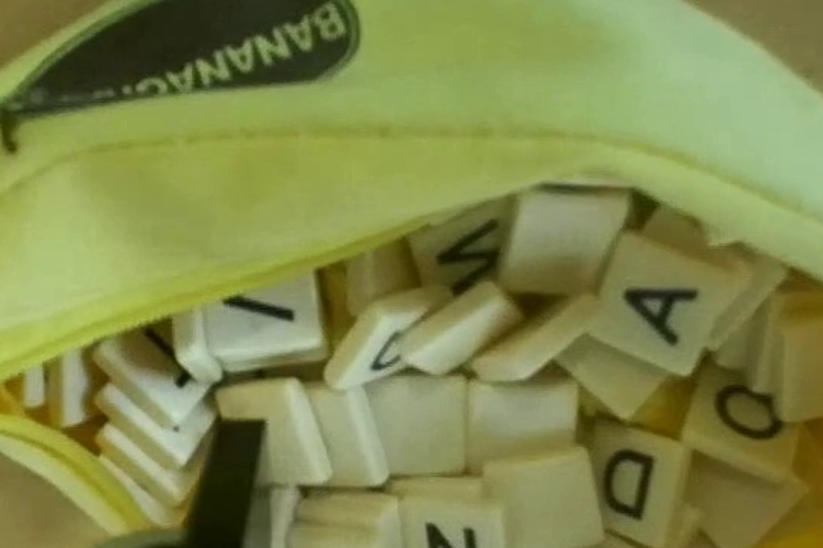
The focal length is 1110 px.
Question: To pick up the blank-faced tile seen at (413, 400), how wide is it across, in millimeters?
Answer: ~15 mm

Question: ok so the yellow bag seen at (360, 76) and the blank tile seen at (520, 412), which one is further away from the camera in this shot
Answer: the blank tile

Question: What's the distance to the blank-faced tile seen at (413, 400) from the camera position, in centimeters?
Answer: ~18.6 cm

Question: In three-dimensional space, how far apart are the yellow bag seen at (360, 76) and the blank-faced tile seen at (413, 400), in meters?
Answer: ~0.061 m

